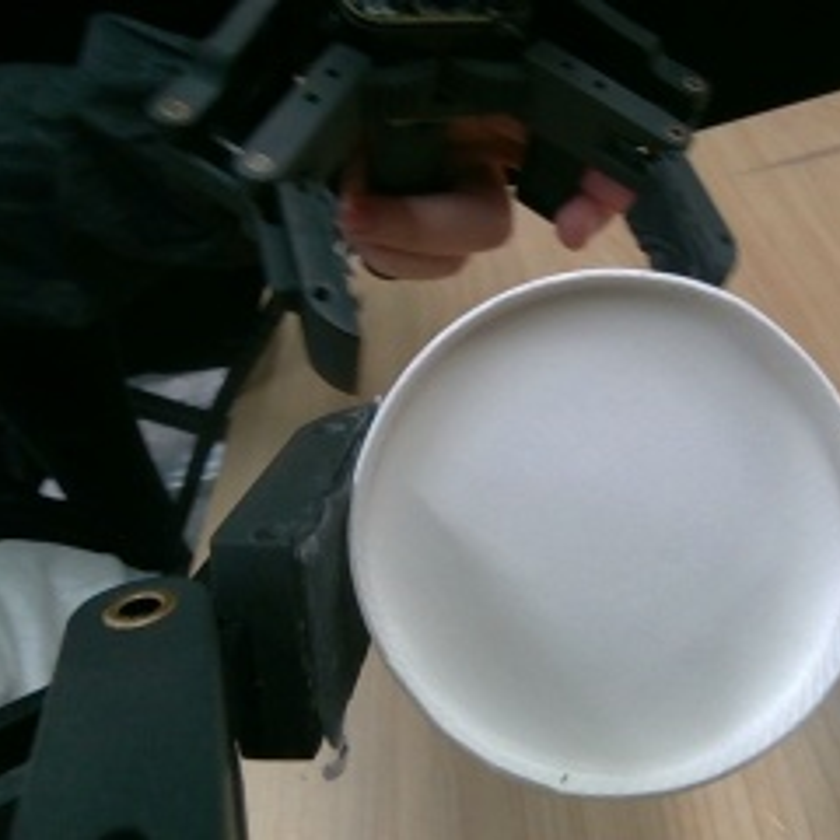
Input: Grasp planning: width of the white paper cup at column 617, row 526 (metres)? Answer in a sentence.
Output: The width across the white paper cup at column 617, row 526 works out to 0.052 m.
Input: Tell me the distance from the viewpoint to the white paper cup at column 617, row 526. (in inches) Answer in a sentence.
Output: The white paper cup at column 617, row 526 is at a depth of 3.1 in.
